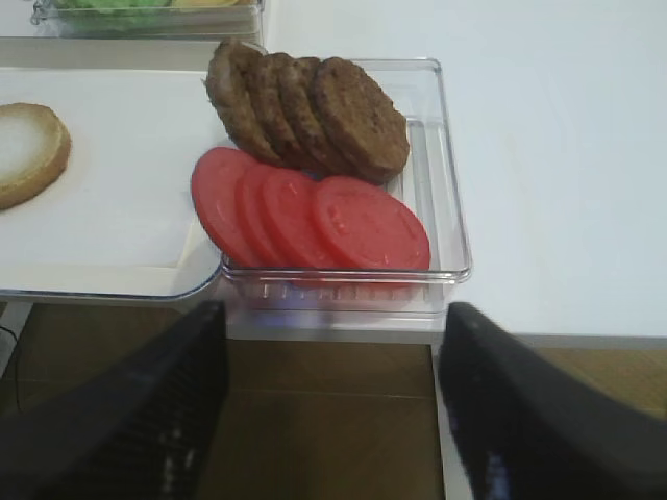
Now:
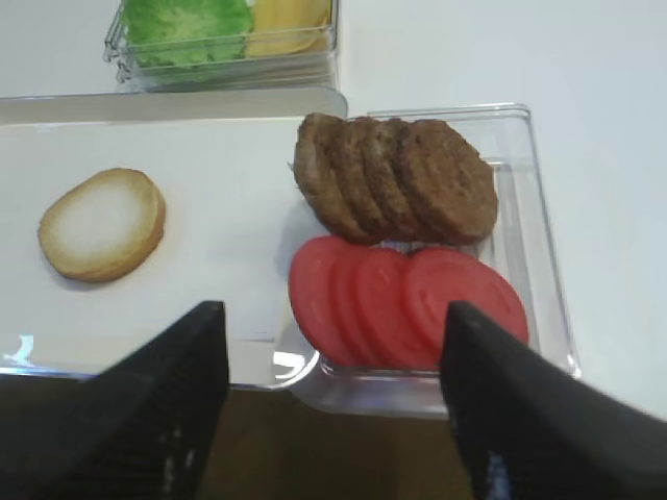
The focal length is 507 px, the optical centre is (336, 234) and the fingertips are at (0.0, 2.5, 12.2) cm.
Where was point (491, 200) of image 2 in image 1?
[402, 144]
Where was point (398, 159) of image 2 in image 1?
[313, 86]
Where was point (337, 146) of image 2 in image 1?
[253, 70]
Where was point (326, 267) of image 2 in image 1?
[233, 175]
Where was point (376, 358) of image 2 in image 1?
[280, 258]
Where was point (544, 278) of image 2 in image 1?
[448, 214]
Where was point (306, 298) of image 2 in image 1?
[211, 196]
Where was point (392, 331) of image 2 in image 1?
[297, 236]
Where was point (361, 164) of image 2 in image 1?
[276, 88]
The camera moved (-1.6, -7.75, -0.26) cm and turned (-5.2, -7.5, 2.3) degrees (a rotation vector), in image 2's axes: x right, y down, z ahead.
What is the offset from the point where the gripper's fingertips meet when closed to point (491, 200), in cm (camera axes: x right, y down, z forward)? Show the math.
Same point in image 1: (402, 144)
Lens distortion: small
Without the rotation = (402, 144) rotated by (5.2, 7.5, -2.3) degrees = (468, 88)
Shift in y = 88 - 200 = -112 px
Pixels from centre = 88 - 234 = -146 px
Depth = (focal length × move down - pixels from centre × move ahead) / shift = (507 × (-7.75) - (-146) × (-0.26)) / (-112) = (-3929.25 - 37.96) / (-112) = -3967.21 / (-112) = 35.4 cm
Right of the camera = (x - centre x) × depth / focal length = (491 - 336) × 35.4 / 507 = 10.8 cm
Down from the camera = (y - centre y) × depth / focal length = (200 - 234) × 35.4 / 507 = -2.4 cm
From the fingertips = (right, down, depth) - fingertips = (10.8, -2.4, 35.4) - (0.0, 2.5, 12.2) = (10.8, -4.9, 23.2) cm
Is that point where the fingertips would close? no
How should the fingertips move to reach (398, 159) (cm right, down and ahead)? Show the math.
Same point in image 1: (313, 86)
Lens distortion: small
Without the rotation = (313, 86) rotated by (5.2, 7.5, -2.3) degrees = (373, 34)
Shift in y = 34 - 159 = -125 px
Pixels from centre = 34 - 234 = -200 px
Depth = (focal length × move down - pixels from centre × move ahead) / shift = (507 × (-7.75) - (-200) × (-0.26)) / (-125) = (-3929.25 - 52) / (-125) = -3981.25 / (-125) = 31.9 cm
Right of the camera = (x - centre x) × depth / focal length = (398 - 336) × 31.9 / 507 = 3.9 cm
Down from the camera = (y - centre y) × depth / focal length = (159 - 234) × 31.9 / 507 = -4.7 cm
From the fingertips = (right, down, depth) - fingertips = (3.9, -4.7, 31.9) - (0.0, 2.5, 12.2) = (3.9, -7.2, 19.7) cm
Is that point where the fingertips would close? no
